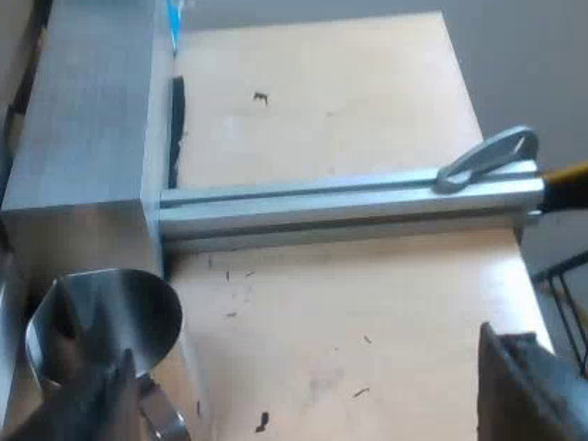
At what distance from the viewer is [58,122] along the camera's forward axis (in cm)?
53.4

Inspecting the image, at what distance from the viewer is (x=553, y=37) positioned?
110.7 cm

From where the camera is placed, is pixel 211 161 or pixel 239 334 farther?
pixel 211 161

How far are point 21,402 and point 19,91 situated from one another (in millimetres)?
255

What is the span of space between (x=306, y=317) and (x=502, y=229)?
0.470 ft

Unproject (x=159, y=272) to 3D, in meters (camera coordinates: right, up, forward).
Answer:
(-0.082, -0.031, 0.522)

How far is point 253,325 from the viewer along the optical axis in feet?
1.659

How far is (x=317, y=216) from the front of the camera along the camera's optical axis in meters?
0.549

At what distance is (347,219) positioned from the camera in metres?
0.554

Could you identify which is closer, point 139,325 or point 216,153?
point 139,325

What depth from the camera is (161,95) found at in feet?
2.014

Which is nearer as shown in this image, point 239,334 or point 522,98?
point 239,334

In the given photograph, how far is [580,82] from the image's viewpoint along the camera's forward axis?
115.7cm

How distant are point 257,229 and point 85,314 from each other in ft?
0.550

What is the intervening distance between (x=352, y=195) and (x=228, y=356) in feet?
0.449

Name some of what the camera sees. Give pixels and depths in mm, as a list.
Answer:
- grey metal block [88,109]: 543 mm
- wooden table [335,348]: 490 mm
- aluminium rail [349,204]: 547 mm
- shiny steel milk jug [110,334]: 406 mm

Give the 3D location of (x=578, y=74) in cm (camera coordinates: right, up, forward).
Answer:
(37.4, 19.2, 114.7)

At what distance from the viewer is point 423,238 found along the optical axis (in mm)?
551
